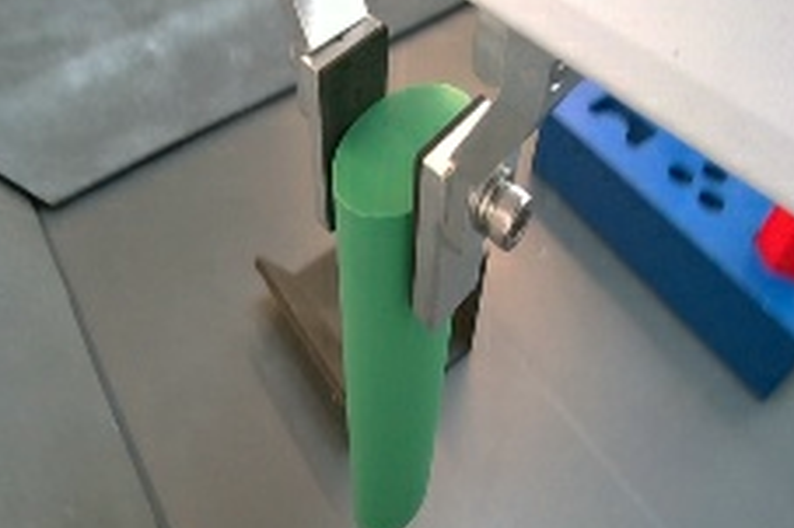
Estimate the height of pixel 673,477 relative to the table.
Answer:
It's 0 millimeters up.
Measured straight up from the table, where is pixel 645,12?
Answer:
It's 284 millimeters up.
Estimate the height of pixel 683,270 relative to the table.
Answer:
It's 28 millimeters up.
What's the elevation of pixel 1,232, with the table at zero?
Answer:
It's 35 millimeters up.
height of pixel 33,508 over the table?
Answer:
Its height is 57 millimeters.
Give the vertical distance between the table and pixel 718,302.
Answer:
It's 30 millimeters up.
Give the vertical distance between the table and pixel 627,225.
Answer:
It's 23 millimeters up.
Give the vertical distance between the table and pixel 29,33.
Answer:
Its height is 76 millimeters.
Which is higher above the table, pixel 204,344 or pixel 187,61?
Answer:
It's pixel 187,61.
